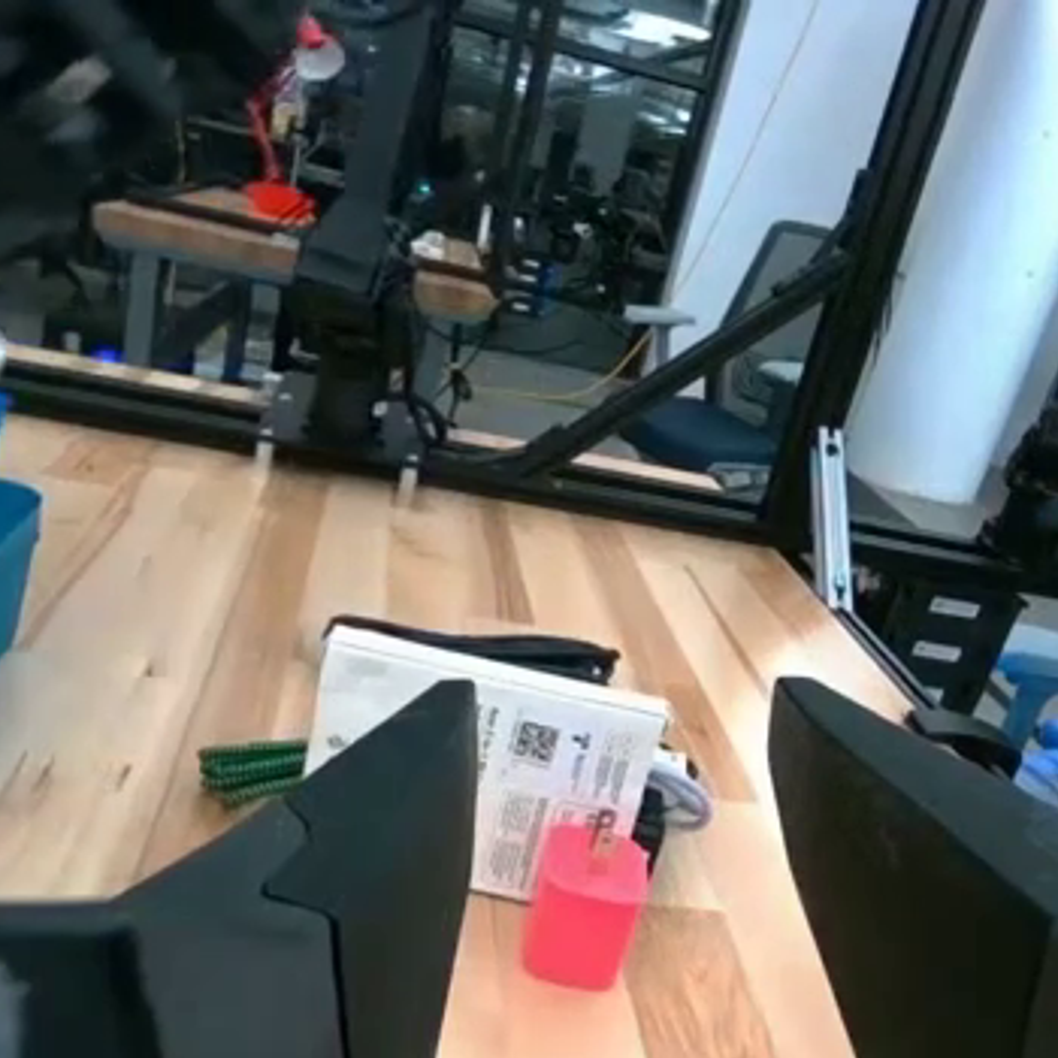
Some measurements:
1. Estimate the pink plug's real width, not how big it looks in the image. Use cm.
3.4 centimetres.
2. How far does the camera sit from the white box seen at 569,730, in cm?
33.3 centimetres.
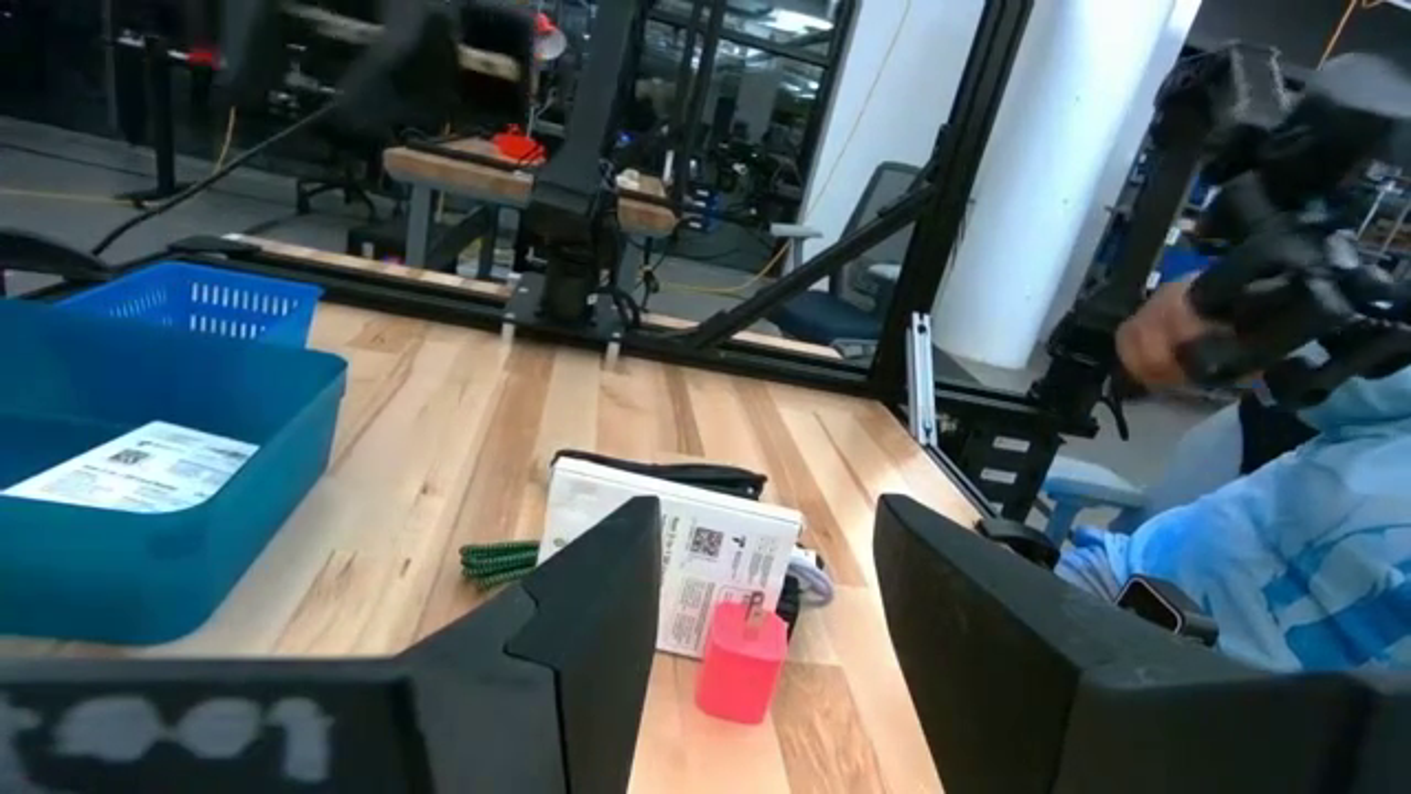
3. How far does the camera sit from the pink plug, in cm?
31.5 centimetres.
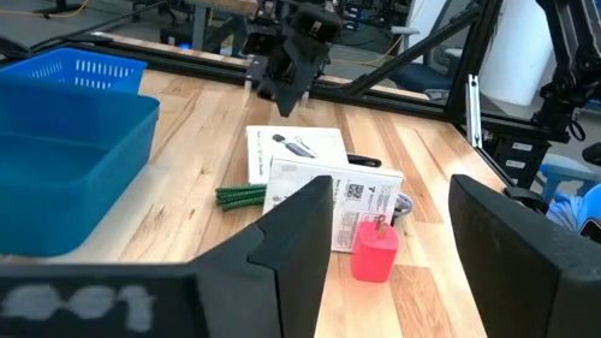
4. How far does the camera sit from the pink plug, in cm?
32.0 centimetres.
